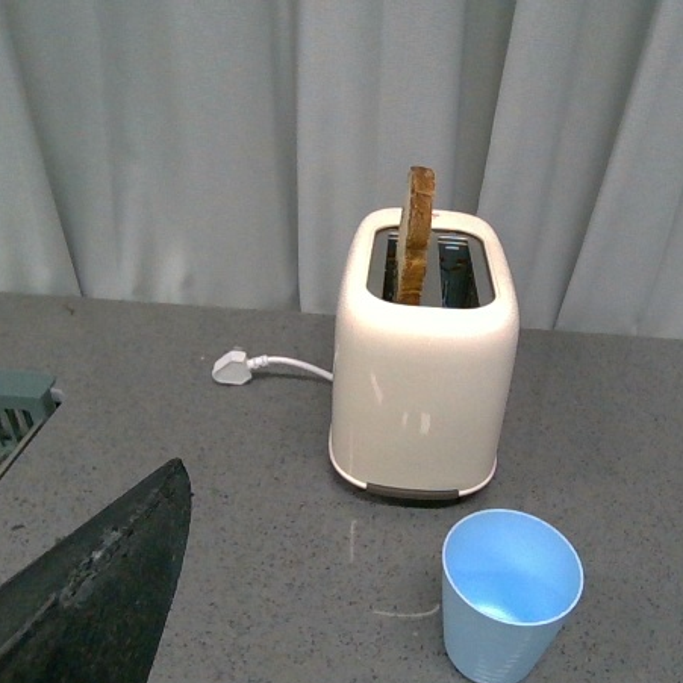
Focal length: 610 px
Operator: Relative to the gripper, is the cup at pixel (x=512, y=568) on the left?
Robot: no
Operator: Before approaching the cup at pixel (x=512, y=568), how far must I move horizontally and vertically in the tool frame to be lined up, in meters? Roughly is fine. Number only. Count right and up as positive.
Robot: [0.07, -0.23]
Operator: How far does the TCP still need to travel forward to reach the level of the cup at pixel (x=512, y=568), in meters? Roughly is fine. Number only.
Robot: 0.19
